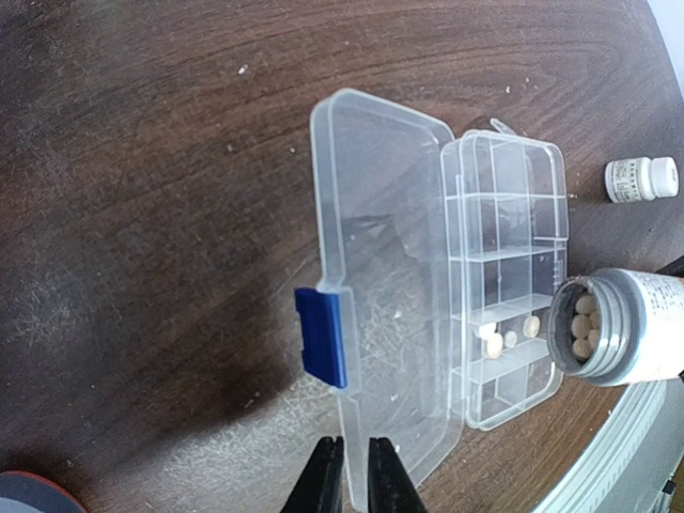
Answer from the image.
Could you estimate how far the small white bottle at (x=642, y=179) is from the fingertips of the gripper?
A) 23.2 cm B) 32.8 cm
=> A) 23.2 cm
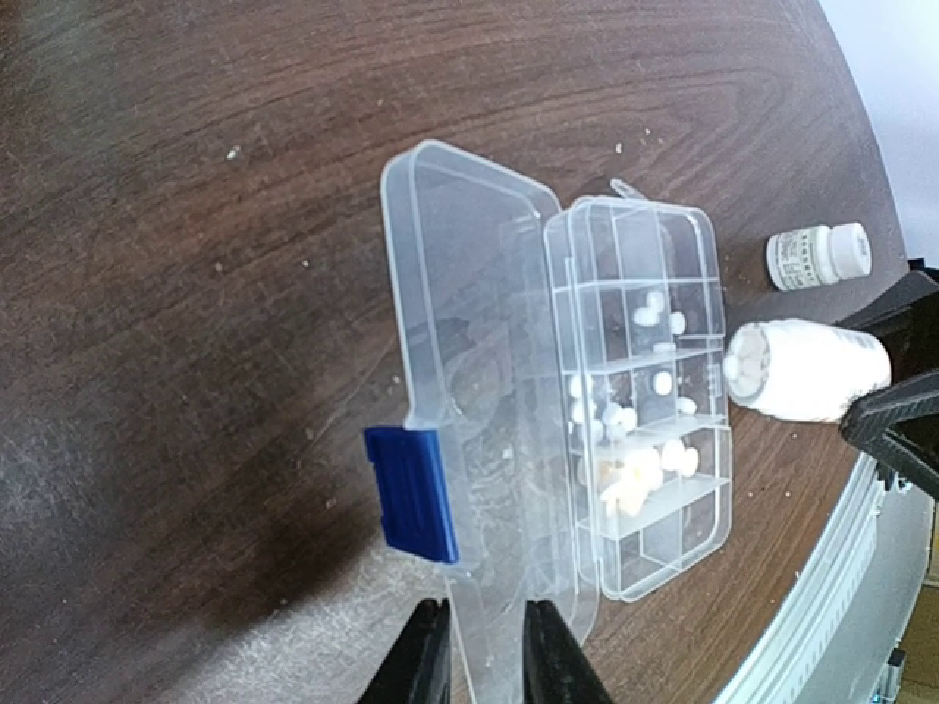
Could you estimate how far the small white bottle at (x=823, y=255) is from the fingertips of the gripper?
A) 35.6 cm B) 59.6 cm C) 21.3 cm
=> C) 21.3 cm
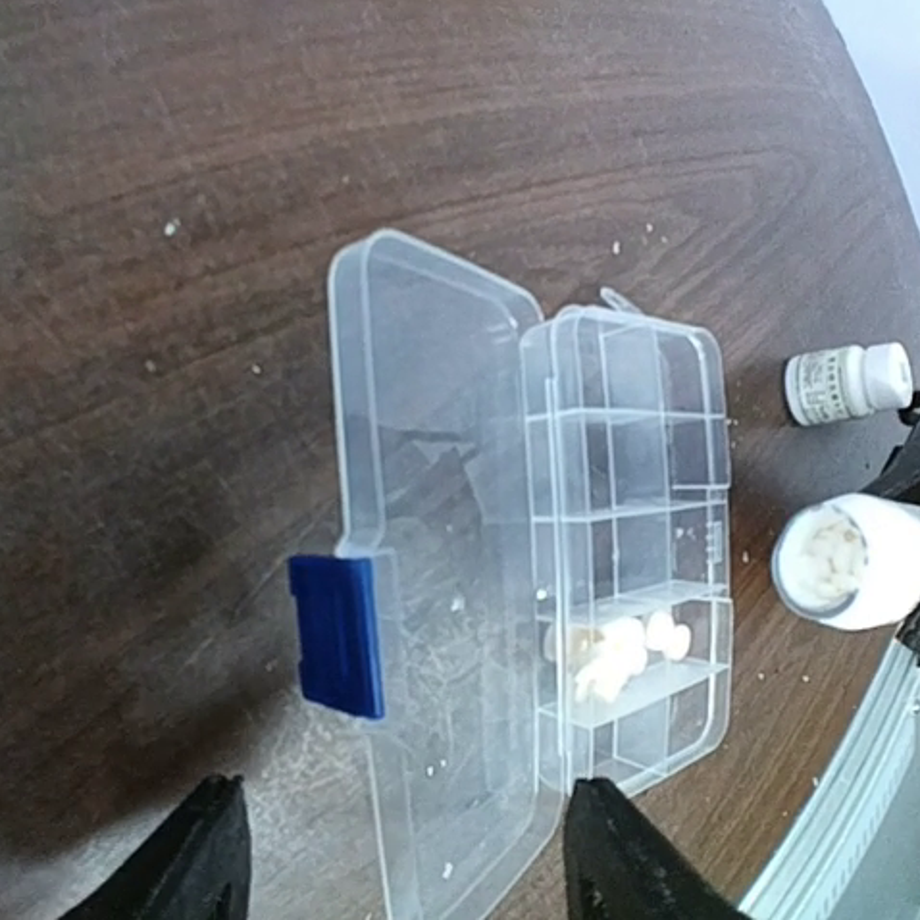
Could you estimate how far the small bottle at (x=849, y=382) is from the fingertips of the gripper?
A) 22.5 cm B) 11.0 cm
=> A) 22.5 cm
